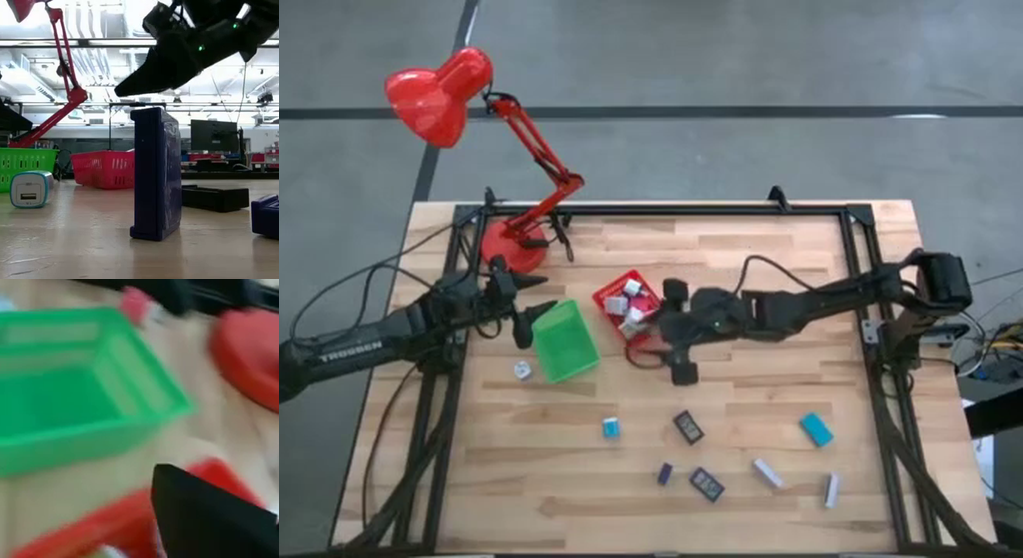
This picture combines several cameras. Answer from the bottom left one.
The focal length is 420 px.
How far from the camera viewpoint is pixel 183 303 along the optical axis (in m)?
0.272

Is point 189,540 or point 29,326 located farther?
point 29,326

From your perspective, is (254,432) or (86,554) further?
(254,432)

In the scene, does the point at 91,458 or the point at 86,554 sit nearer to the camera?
the point at 86,554

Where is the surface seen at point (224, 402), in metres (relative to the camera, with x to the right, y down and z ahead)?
(0.073, -0.014, 0.418)

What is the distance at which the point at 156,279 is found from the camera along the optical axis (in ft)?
0.903

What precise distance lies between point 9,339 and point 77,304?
14.7cm

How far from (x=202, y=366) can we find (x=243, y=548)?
14.87 inches

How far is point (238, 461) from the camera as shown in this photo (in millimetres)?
372

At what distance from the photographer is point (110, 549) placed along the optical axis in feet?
0.755

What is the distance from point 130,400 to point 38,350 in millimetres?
82

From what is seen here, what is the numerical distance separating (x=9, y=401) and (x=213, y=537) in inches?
9.94

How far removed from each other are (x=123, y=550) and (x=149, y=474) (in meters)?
0.074

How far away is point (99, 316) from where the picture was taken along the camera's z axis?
0.338 metres

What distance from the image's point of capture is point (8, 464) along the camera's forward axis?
24.8cm

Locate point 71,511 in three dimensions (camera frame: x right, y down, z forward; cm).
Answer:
(-4.3, 6.0, 27.1)

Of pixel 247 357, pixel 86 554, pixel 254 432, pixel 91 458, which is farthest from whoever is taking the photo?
pixel 247 357

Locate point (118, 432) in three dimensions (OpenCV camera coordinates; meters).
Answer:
(-0.014, 0.009, 0.278)

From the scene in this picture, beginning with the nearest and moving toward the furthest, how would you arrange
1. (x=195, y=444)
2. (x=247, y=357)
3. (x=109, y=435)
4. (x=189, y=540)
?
(x=189, y=540), (x=109, y=435), (x=195, y=444), (x=247, y=357)

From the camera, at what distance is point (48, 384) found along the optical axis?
33.6cm

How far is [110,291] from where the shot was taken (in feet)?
1.562

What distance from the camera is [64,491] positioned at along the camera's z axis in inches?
10.95

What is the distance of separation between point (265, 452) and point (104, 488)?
6.37 inches
